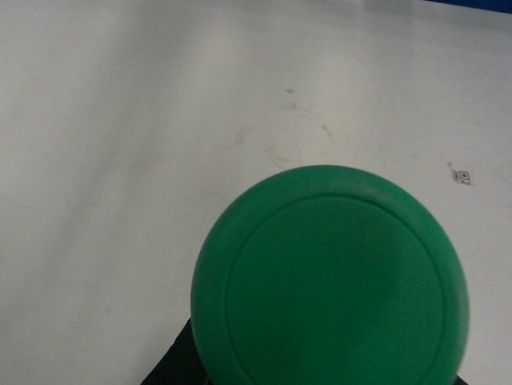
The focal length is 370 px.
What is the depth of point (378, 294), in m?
0.060
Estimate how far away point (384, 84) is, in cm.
34.9
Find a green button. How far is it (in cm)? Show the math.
Position in the image: (329, 293)
Edges: (192, 288), (464, 288)
Span in the image = 464 - 192 = 272 px
Actual span: about 4.6 cm
Distance from the camera = focal length * actual span / span in the image = 370 * 4.6 / 272 = 6.3 cm
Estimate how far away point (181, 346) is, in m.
0.072
